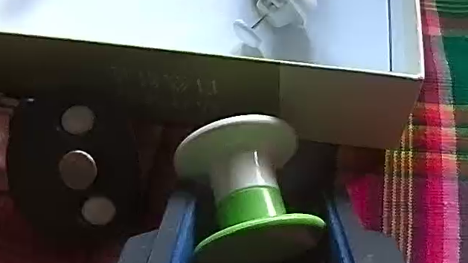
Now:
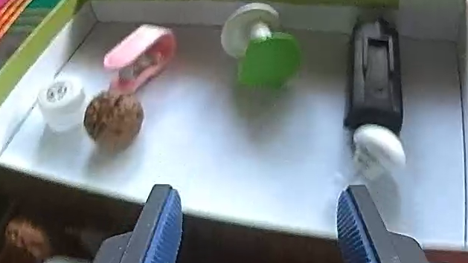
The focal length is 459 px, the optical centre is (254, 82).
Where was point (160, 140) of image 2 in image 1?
[54, 1]
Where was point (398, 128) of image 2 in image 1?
out of view
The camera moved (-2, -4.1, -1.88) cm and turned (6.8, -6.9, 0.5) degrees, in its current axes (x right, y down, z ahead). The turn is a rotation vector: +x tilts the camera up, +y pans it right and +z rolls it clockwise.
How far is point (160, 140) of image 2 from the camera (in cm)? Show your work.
Match in image 1: (54, 1)
Lens distortion: too large to triangulate
Depth by eye ≈ 22.2 cm
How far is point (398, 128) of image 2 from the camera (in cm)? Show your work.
Match in image 1: out of view, so can't triangulate
Depth by eye ≈ 19.9 cm
